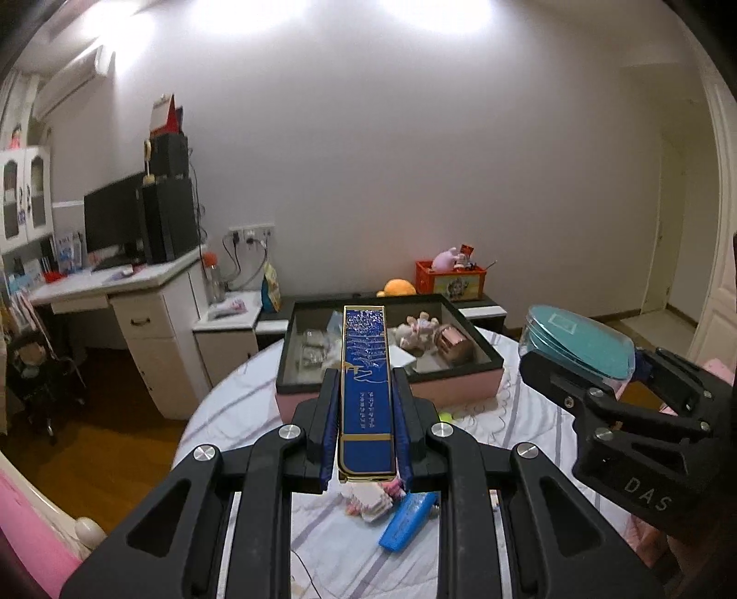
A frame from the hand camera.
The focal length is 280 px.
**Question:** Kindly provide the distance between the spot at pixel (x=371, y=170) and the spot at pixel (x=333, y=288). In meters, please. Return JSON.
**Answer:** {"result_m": 0.64}

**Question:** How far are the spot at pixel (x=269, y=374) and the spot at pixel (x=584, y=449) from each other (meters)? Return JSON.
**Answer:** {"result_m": 0.40}

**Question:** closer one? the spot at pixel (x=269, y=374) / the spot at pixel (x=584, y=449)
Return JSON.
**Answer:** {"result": "spot at pixel (x=584, y=449)"}

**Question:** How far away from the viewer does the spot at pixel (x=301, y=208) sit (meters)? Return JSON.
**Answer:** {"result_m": 1.32}

